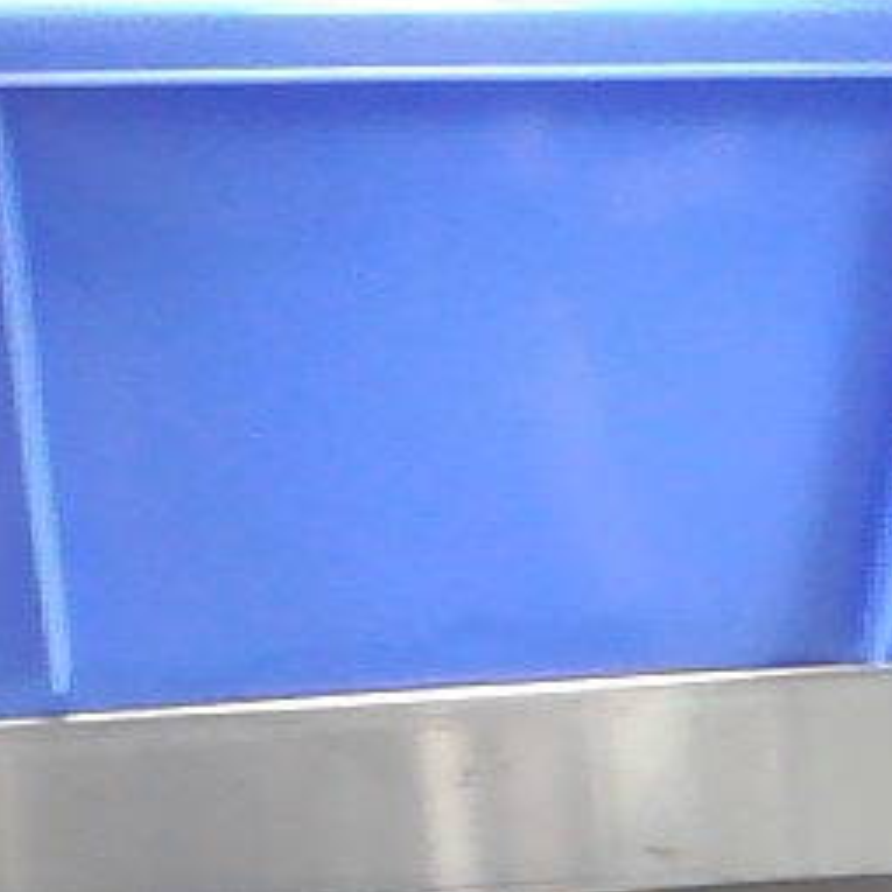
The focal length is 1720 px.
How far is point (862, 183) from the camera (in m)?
0.353
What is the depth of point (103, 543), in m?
0.384
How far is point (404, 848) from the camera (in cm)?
43.7
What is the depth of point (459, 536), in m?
0.389
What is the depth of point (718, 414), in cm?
37.5
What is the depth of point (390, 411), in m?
0.368
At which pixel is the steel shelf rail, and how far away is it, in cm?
(138, 855), 42.8 cm
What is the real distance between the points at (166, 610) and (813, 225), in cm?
16.6
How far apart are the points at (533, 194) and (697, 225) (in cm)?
3.5
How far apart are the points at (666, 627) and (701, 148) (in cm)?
11.6
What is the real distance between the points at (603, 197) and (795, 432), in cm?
7.2
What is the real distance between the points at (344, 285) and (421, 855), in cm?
15.6
